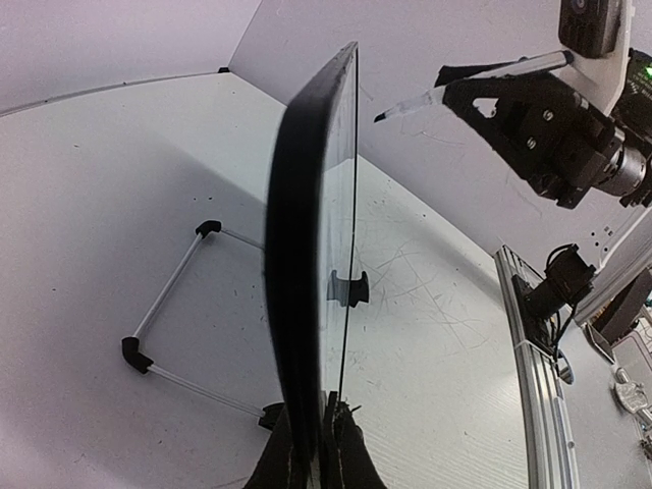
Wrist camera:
Q1. The board at x=307, y=255 to the marker at x=522, y=67, how far (cm)?
A1. 20.1

Q2. Of the board at x=307, y=255 and the marker at x=522, y=67, which is a longer way from the camera?
A2. marker

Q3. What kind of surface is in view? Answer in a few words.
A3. A white, scratched tabletop

Q4. is the camera less than 26 cm away from the surface at x=558, y=421
Write 1 for yes and 0 for no.
A4. 0

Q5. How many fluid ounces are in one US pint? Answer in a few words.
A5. 16 fluid ounces

Q6. What is the distance between the camera and the surface at x=152, y=224 (cm)?
A6. 28.5

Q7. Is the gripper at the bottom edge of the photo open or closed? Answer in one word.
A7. Closed

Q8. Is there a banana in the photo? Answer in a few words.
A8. No, there isn't one.

